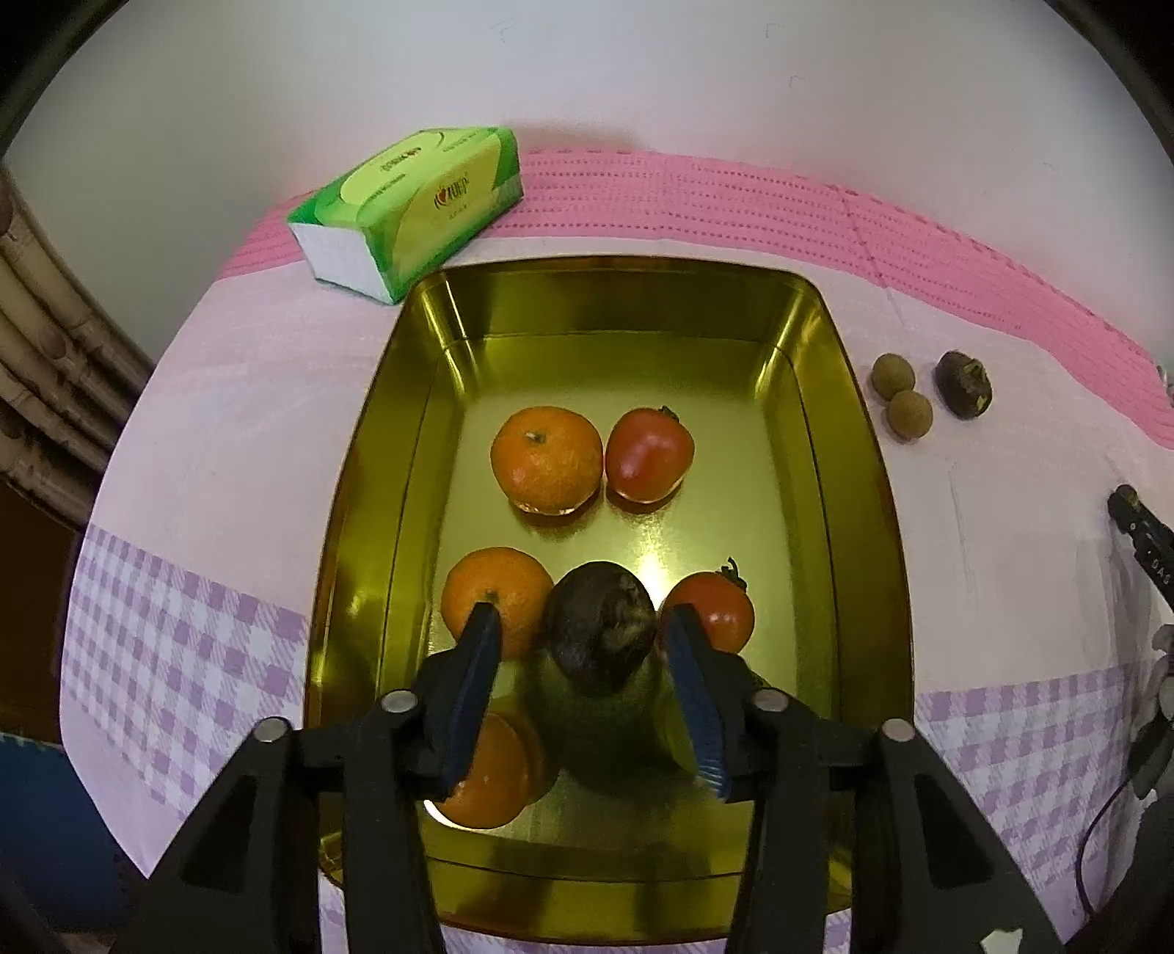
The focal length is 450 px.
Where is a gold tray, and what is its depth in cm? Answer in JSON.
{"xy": [629, 853], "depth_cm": 12.1}
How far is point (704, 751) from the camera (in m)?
0.07
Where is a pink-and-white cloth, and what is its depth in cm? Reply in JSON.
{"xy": [210, 514], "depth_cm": 18.2}
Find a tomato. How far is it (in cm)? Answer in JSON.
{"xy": [650, 445], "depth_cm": 15.4}
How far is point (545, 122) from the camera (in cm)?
28.5
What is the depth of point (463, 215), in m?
0.23
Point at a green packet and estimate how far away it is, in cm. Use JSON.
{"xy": [389, 220], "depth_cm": 19.0}
